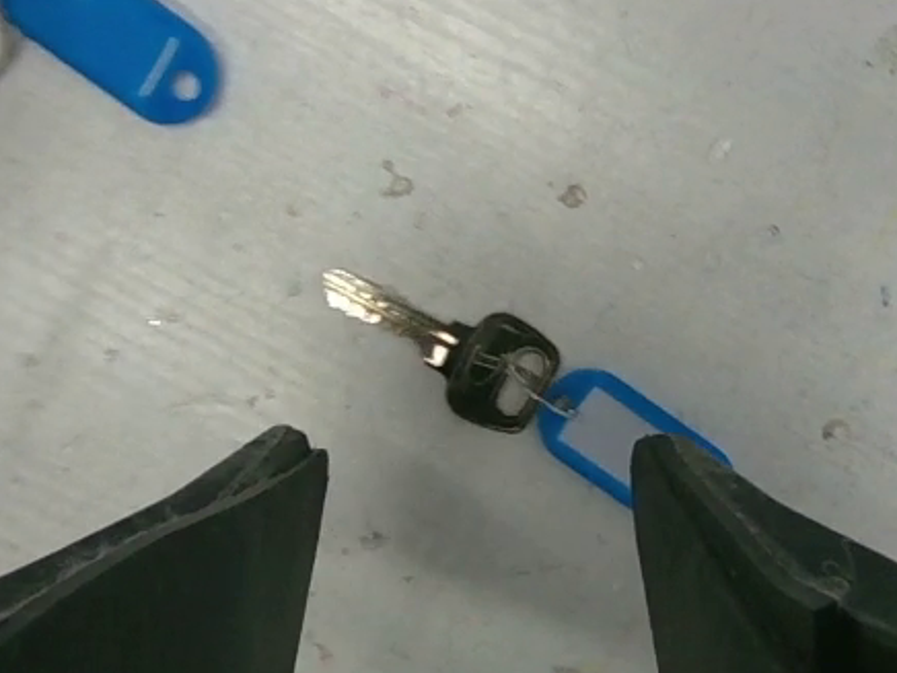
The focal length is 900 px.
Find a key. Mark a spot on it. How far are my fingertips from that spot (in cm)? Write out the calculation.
Where the fingertips would meet: pixel (473, 441), depth ≈ 14.9 cm
Key: pixel (494, 359), depth ≈ 19.2 cm
Forward = object depth - fingertip depth = 19.2 - 14.9 = 4.3 cm
Right of the fingertips ≈ 0.4 cm
Down from the fingertips ≈ -1.2 cm
Distance = √(forward² + right² + down²) = √(4.3² + 0.4² + (-1.2)²) = 4.5 cm
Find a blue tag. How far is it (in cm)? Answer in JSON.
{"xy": [83, 13], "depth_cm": 17.8}
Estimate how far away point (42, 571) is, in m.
0.09
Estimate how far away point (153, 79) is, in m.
0.18
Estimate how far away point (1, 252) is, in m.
0.19
